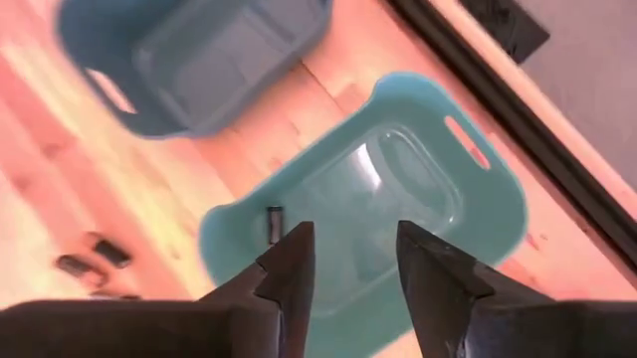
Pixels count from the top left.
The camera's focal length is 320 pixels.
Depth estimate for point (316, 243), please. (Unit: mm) 292 mm.
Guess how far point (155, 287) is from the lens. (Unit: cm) 31.0 cm.
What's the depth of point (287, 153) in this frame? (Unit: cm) 30.2 cm.
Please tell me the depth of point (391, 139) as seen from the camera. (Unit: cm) 28.8 cm.
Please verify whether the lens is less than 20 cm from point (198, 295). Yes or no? No.
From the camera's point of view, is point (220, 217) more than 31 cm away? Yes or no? No.
